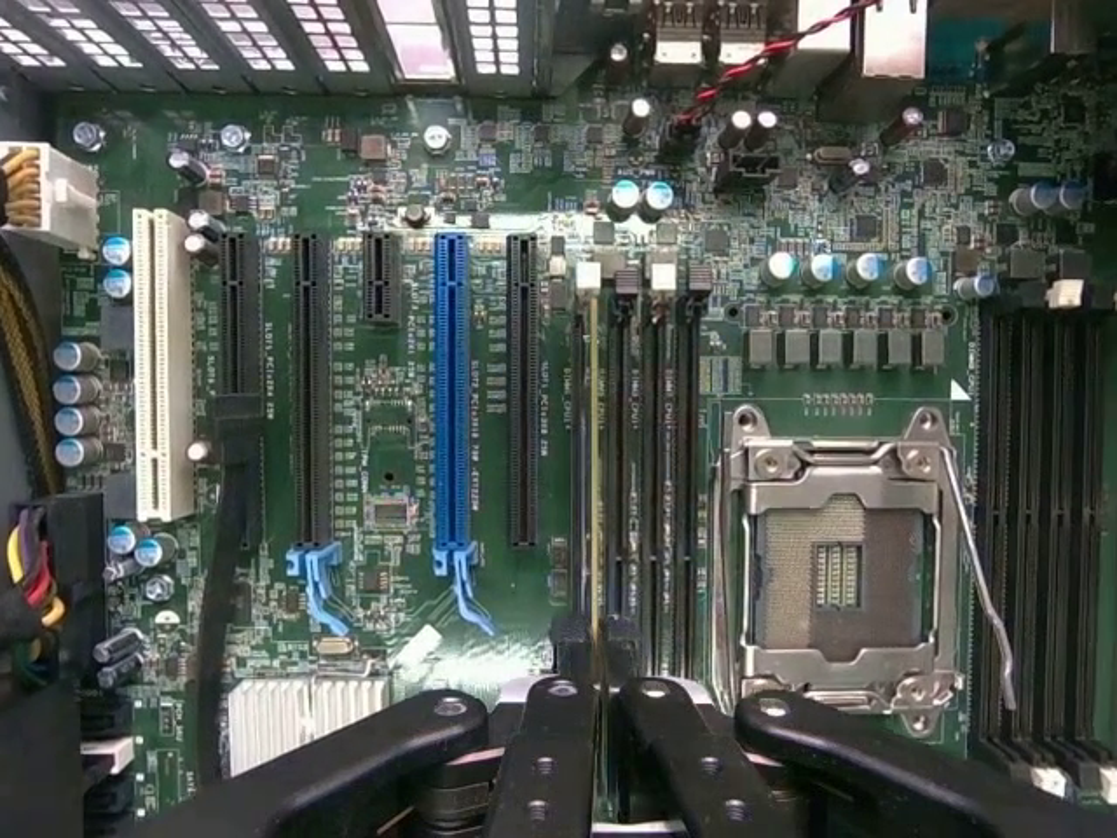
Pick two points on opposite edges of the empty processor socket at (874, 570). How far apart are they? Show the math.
True size ≈ 6.9 cm
Edges: (742, 570), (959, 570)
Apparent size = 959 − 742 = 217 px
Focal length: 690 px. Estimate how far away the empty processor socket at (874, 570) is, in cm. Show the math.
Distance from the camera = focal length × true size / apparent size = 690 × 6.9 / 217 = 21.9 cm
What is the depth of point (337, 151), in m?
0.202
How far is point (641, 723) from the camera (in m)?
0.099
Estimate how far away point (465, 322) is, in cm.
19.9
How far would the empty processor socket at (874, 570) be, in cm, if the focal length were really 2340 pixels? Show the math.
Distance from the camera = focal length × true size / apparent size = 2340 × 6.9 / 217 = 74.4 cm
